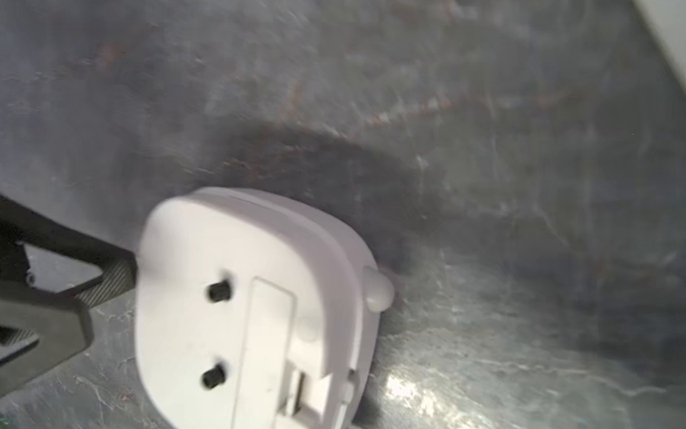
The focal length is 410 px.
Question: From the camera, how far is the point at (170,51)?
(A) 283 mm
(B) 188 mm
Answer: B

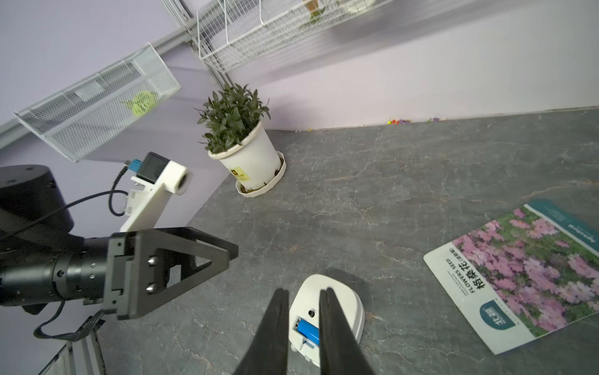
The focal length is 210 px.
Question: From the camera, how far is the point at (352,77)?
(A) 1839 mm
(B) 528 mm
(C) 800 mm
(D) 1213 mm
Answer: B

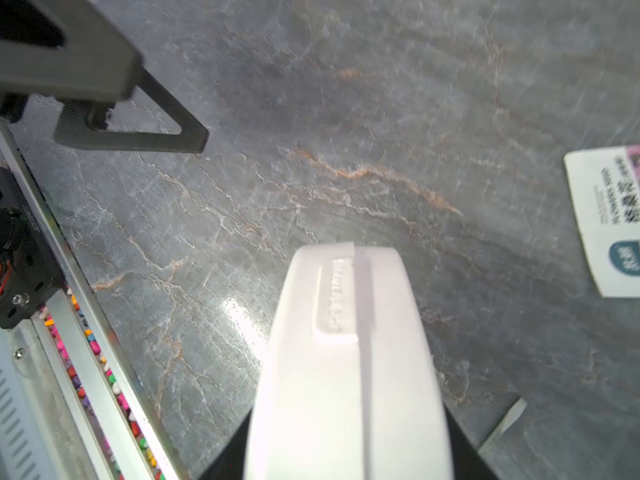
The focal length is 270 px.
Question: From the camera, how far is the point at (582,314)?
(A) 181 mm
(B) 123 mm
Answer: A

